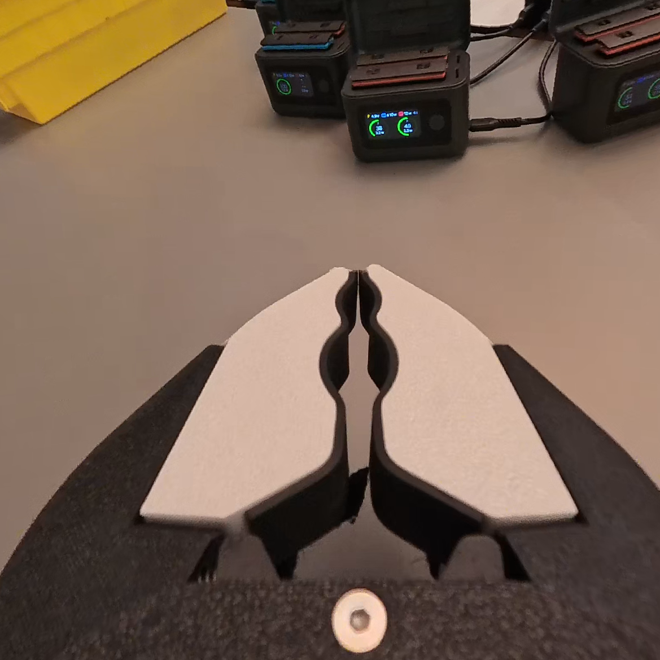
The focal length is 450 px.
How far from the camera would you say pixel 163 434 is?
0.260ft

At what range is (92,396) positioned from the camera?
0.241 metres

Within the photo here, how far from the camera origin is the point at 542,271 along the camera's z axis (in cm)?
21.6

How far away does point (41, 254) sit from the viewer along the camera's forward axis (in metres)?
0.328

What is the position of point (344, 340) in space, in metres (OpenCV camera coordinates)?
(0.004, 0.001, 0.100)

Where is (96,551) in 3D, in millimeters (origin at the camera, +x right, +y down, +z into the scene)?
(-30, 28, 64)

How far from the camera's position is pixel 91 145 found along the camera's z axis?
1.351 feet

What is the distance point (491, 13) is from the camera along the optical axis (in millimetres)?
381

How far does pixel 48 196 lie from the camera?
0.375m

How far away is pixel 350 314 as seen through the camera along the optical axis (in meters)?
0.119

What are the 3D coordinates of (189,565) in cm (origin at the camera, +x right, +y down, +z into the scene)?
(-1.8, 2.9, 6.2)

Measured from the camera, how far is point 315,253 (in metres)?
0.262
